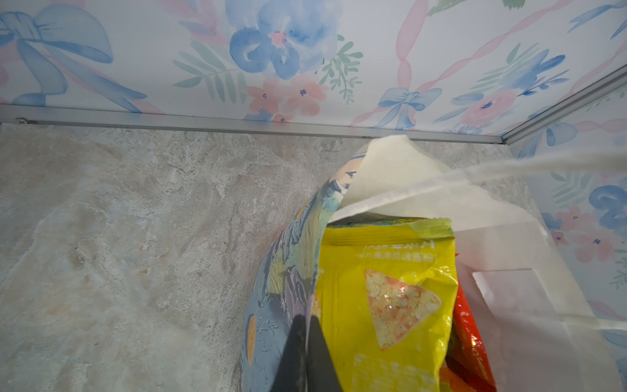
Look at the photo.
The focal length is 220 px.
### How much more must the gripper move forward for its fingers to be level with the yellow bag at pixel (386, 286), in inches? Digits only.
1.5

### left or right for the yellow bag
right

